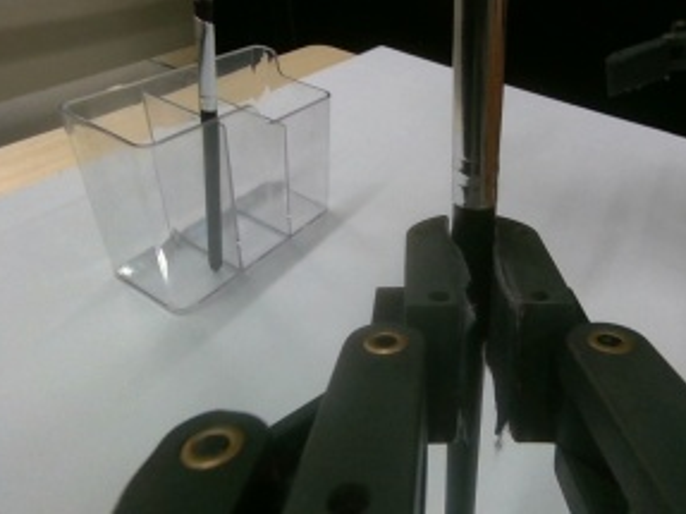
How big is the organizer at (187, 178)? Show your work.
Real size ≈ 13.1 cm
Opposite edges: (97, 215), (329, 141)
Size in the image = sqrt((329 - 97)^2 + (215 - 141)^2) = 244 px
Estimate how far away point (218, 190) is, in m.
0.257
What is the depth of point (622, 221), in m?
0.390
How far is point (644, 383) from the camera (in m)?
0.062
